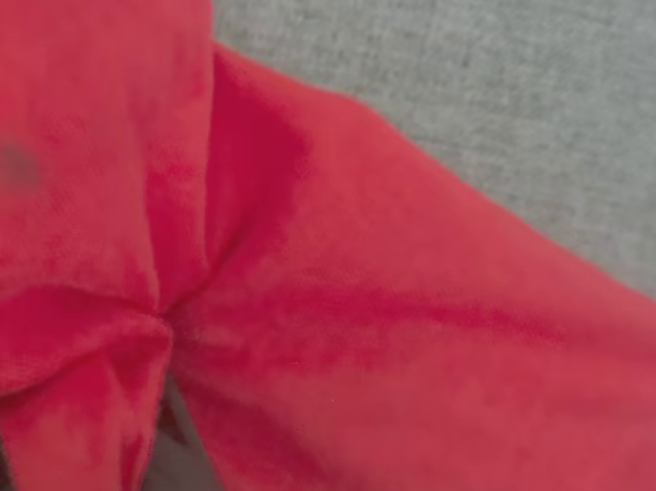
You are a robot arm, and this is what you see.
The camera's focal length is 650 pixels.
> Looking at this photo, what's the depth of the point at (477, 106)? A rough figure will do.
106 millimeters.
> Along the viewing direction, how far away is the point at (534, 94)? A rough figure will do.
109 millimeters.
> Depth of the point at (479, 13) from the viewer? A rough figure will do.
107 millimeters.
> Estimate the camera's range to the point at (549, 134). A rough figure will do.
109 millimeters.
> Checking: how far is the point at (489, 171) from my camera right now? A rough figure will do.
106 millimeters.
> what depth is the point at (553, 40) at
A rough figure will do.
110 millimeters.
> Could you estimate how far the point at (577, 48) is from the camera? A rough figure will do.
111 millimeters.
> Find the distance between the point at (577, 48) and the point at (477, 106). A rough figure will do.
18 millimeters.
